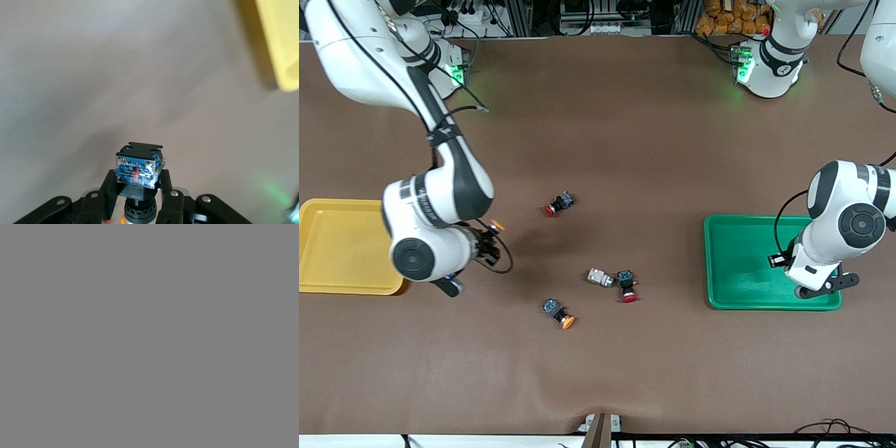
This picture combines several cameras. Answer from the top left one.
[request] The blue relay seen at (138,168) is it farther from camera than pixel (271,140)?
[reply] nope
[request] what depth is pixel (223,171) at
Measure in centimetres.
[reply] about 36.5 cm
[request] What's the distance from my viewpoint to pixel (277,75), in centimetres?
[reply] about 26.4 cm
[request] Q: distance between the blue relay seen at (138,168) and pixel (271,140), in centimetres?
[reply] about 34.2 cm
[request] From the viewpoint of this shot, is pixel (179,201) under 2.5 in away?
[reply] nope
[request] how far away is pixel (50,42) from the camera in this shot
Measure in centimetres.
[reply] about 19.7 cm
